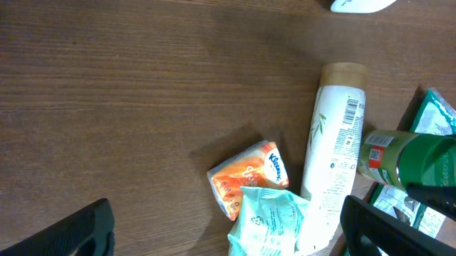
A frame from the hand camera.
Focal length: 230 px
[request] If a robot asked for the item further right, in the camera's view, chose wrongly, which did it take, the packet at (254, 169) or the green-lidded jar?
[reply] The packet
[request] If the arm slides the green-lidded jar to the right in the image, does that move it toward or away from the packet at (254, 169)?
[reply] Away from
